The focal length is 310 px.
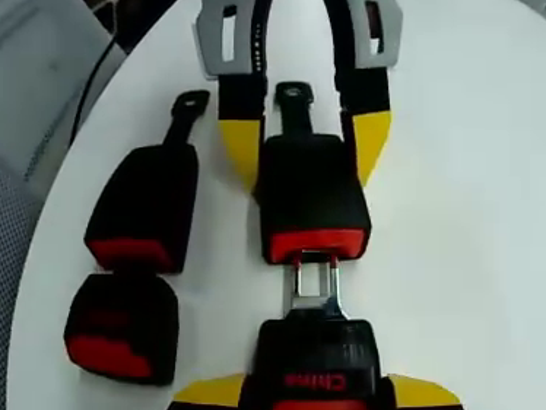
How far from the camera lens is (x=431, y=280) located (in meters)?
0.150

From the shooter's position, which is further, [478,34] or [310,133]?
[478,34]

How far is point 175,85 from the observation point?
0.873ft

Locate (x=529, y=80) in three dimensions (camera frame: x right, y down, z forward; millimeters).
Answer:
(352, -187, 300)

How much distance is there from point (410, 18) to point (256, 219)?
16.84 inches

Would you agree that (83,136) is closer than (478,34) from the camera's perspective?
Yes

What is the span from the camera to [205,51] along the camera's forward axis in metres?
0.136

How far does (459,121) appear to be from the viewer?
23.1cm

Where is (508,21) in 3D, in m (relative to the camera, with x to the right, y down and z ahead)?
(0.544, -0.465, 0.484)

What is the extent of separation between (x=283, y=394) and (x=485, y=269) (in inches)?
5.48

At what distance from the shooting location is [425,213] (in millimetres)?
176

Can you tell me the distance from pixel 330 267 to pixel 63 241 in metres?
0.173

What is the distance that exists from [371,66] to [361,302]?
4.76 inches

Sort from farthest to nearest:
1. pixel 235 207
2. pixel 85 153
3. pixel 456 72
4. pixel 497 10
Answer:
1. pixel 497 10
2. pixel 456 72
3. pixel 85 153
4. pixel 235 207

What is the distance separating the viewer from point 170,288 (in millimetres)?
139

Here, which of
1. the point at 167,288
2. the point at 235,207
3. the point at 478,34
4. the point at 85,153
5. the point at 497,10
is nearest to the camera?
the point at 167,288

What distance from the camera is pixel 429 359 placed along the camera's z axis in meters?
0.125

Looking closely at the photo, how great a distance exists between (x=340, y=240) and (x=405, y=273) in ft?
0.148

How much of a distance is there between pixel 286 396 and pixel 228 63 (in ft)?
0.480

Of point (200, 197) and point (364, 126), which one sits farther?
point (200, 197)

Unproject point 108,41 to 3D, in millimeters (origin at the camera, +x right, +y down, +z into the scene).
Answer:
(-202, -198, 298)

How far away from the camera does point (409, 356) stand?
5.04 inches

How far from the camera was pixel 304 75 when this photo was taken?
26.7 cm
